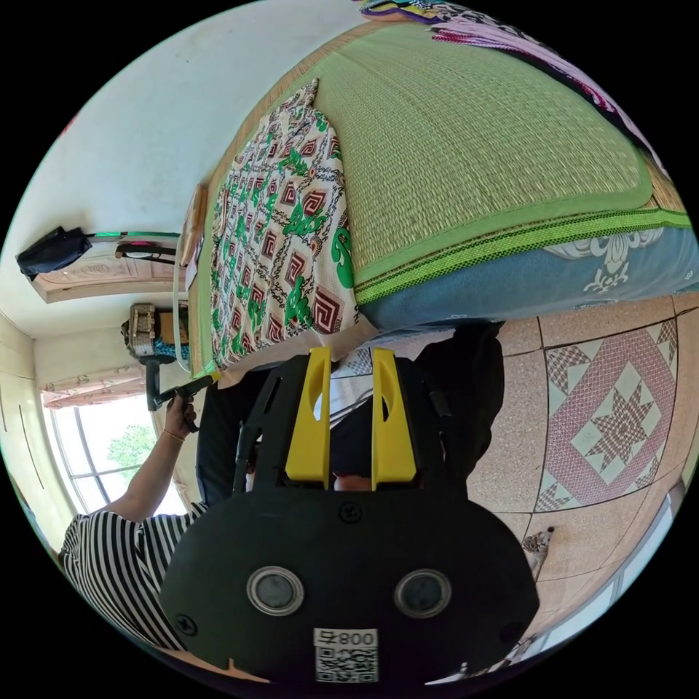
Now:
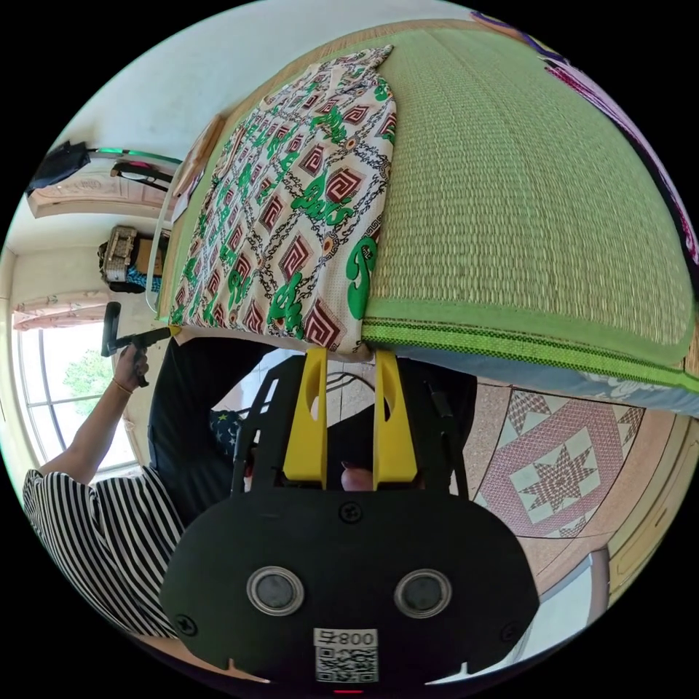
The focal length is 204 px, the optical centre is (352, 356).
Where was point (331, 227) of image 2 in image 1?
[313, 233]
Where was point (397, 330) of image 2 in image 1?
[382, 285]
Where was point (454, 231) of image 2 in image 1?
[399, 197]
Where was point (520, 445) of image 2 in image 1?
[572, 404]
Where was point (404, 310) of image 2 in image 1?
[381, 266]
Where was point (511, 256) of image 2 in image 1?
[444, 192]
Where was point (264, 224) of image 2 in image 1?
[266, 255]
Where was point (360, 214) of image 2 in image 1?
[331, 216]
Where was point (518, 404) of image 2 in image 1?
[556, 363]
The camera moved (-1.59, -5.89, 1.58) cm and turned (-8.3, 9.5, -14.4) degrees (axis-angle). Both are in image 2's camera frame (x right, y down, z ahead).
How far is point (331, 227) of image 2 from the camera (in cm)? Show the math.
Match in image 1: (313, 233)
Lens distortion: too large to triangulate
Estimated depth: about 15.2 cm
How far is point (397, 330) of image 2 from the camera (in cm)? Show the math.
Match in image 1: (382, 285)
Lens distortion: small
Corrected for the turn = (382, 285) rotated by (8.3, -9.5, 14.4) degrees = (370, 258)
Parallax in y = 258 - 330 = -72 px
Pixels from centre = 258 - 356 = -98 px
Depth = (focal length * move down - pixels from centre * move ahead) / parallax = (204 * (-5.89) - (-98) * 1.58) / (-72) = (-1201.56 - (-154.84)) / (-72) = -1046.72 / (-72) = 14.5 cm
